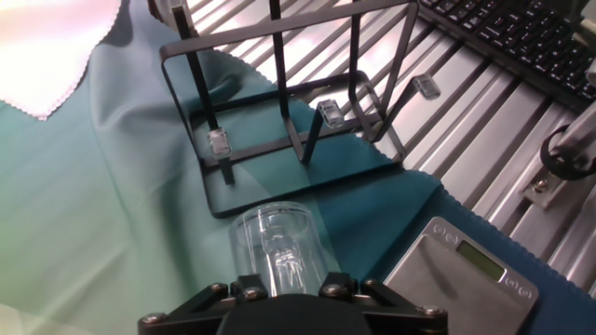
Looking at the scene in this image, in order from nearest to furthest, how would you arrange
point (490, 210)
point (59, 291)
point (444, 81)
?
point (59, 291) → point (490, 210) → point (444, 81)

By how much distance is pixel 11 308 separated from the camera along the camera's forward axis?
358mm

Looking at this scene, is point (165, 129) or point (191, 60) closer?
point (191, 60)

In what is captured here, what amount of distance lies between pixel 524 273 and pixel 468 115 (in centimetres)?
17.4

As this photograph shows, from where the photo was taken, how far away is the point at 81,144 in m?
0.438

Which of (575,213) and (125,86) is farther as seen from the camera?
(125,86)

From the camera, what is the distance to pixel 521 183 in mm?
425

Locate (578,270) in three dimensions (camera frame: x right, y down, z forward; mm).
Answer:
(253, 97, 383)

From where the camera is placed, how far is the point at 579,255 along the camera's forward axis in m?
0.390

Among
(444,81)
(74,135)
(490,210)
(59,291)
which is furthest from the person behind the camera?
(444,81)

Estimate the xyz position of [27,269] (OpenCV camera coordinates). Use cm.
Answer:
(-24.3, 9.4, 37.5)

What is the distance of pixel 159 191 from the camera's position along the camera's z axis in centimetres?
39.3

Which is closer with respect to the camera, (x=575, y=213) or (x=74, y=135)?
(x=575, y=213)

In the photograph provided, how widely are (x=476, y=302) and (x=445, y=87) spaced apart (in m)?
0.242

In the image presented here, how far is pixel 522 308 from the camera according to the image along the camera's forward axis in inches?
13.88

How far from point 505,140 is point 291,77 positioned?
24.3 cm

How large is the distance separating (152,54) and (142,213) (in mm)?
210

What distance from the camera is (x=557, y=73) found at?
1.527 feet

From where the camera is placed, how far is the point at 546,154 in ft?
1.320

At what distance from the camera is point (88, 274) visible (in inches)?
14.67

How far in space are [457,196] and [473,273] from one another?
0.080 metres

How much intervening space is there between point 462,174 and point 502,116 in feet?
0.301

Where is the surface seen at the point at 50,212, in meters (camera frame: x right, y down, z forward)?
(-0.237, 0.046, 0.401)
